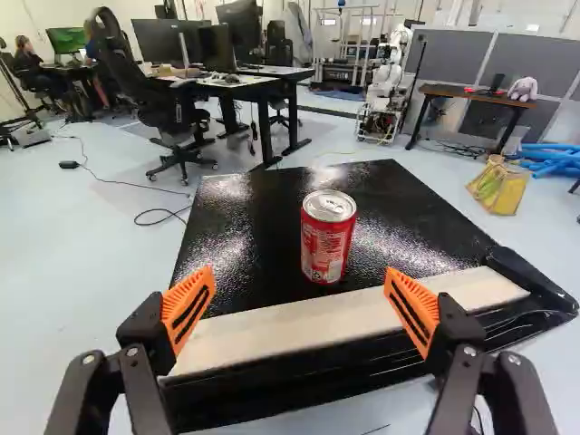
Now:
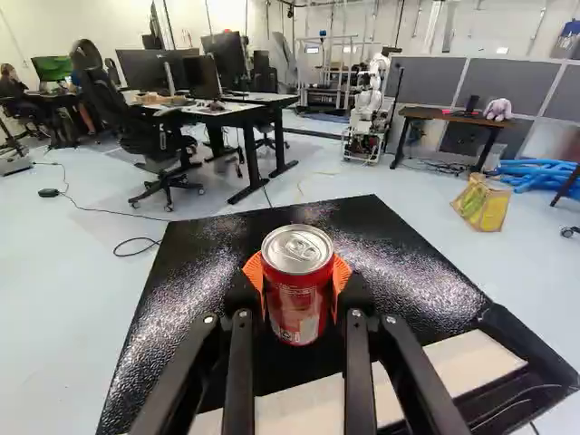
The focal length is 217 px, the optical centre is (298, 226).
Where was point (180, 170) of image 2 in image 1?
[194, 146]
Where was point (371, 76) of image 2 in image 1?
[392, 49]
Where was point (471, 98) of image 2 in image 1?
[496, 76]
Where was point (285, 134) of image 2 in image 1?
[299, 112]
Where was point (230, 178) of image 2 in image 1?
[243, 155]
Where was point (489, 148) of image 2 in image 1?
[511, 130]
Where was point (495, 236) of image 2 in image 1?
[509, 220]
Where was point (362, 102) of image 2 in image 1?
[380, 78]
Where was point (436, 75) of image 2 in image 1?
[460, 50]
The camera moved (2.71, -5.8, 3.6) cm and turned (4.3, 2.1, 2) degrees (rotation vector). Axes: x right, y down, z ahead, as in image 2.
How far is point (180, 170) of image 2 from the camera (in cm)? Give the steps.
Same point in image 1: (194, 146)
Lens distortion: small
Corrected for the turn = (194, 146) rotated by (-4.3, -2.1, -2) degrees = (184, 166)
Shift in x = 184 − 180 = 4 px, too small to triangulate
Depth by eye ≈ 256.6 cm
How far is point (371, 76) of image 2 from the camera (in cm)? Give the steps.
Same point in image 1: (392, 49)
Lens distortion: small
Corrected for the turn = (392, 49) rotated by (-4.3, -2.1, -2) degrees = (372, 74)
Shift in y = 74 − 76 = -2 px, too small to triangulate
Depth by eye ≈ 233.6 cm
